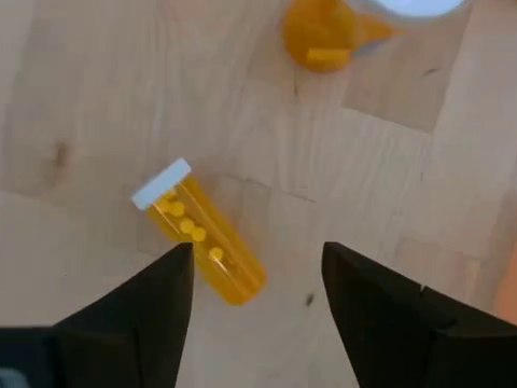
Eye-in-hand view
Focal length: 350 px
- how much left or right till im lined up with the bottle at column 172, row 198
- 31 millimeters left
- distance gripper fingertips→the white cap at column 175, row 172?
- 52 millimeters
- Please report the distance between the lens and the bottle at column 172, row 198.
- 141 millimeters
